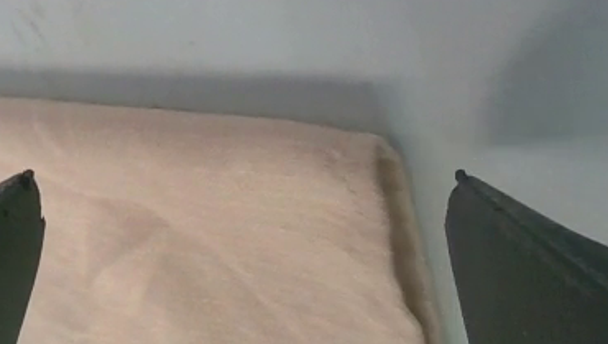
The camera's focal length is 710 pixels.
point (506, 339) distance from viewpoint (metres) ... 0.120
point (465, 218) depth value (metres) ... 0.141
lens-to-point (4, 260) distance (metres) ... 0.122
